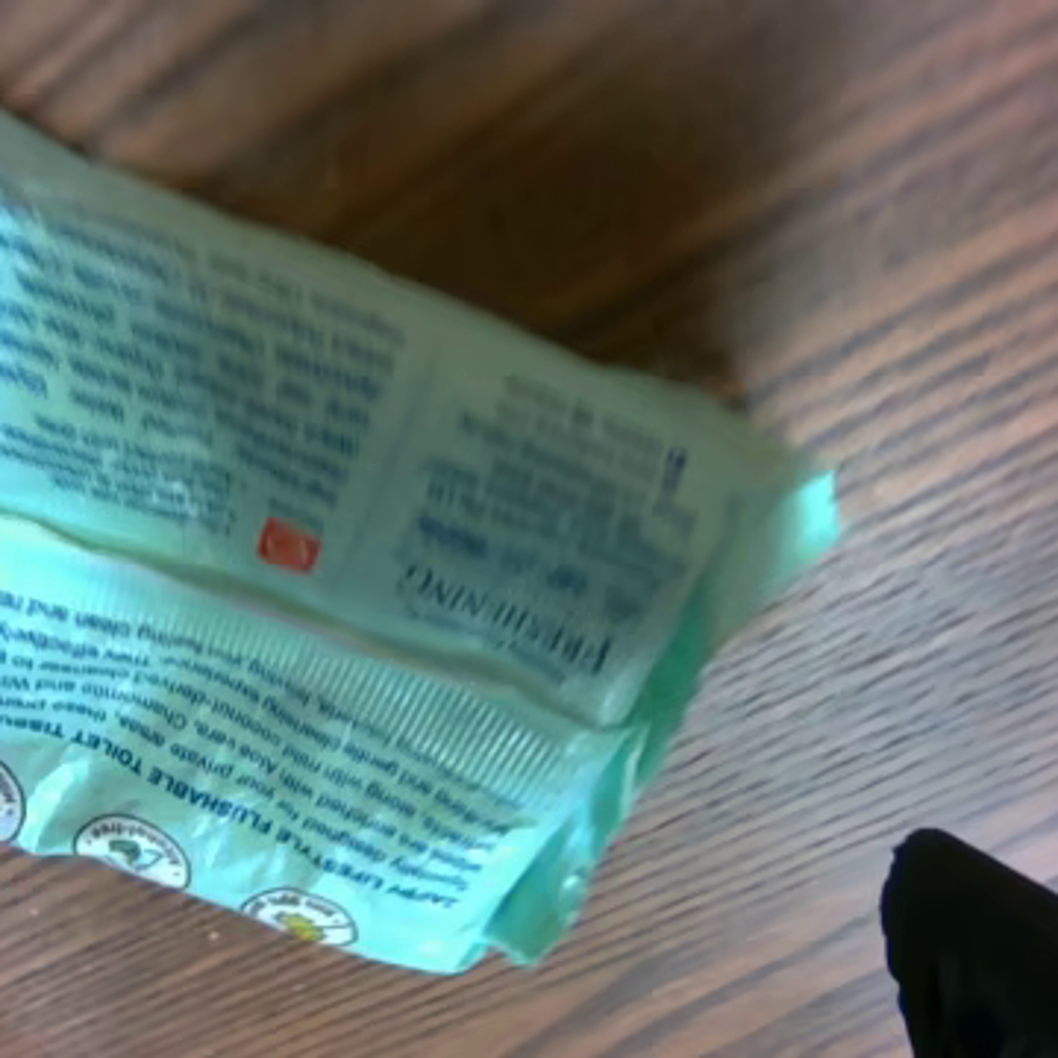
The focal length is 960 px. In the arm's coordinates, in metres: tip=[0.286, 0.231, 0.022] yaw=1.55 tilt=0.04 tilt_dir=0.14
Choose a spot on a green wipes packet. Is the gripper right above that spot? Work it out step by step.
Green wipes packet: pixel (201, 556)
Where the gripper would land: (453, 827)
Error right in the image: about -0.024 m
Error up in the image: about 0.032 m
Image right, in the arm's axes = (cos(yaw), sin(yaw)) = (cos(1.55), sin(1.55)) = (0.021, 1.000)
Image up, in the arm's axes = (-sin(yaw), cos(yaw)) = (-1.000, 0.021)
Move = error right * image right + error up * image up = -0.024 * (0.021, 1.000) + 0.032 * (-1.000, 0.021) = (-0.033, -0.023) m
New position = tip + move = (0.286, 0.231) + (-0.033, -0.023) = (0.253, 0.208) m
Length of the move = sqrt((-0.033)^2 + (-0.023)^2) = 0.040 m
Lined up (within 0.02 m)? 0.040 >= 0.02, so no
